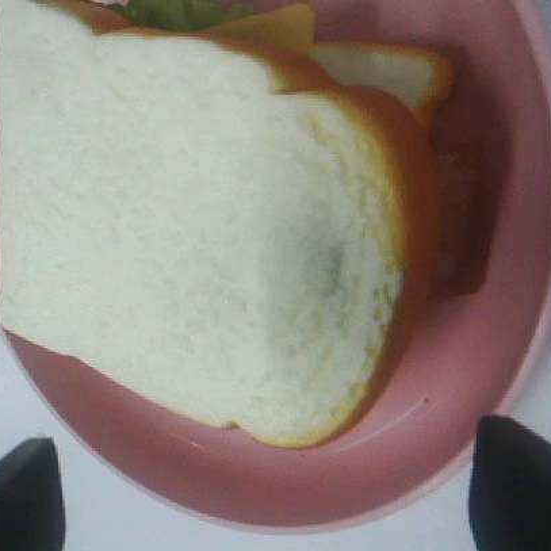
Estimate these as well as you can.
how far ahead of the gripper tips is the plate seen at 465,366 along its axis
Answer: The approach depth from the fingertips to the plate seen at 465,366 is about 7.3 cm.
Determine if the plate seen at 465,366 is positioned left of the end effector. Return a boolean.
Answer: False
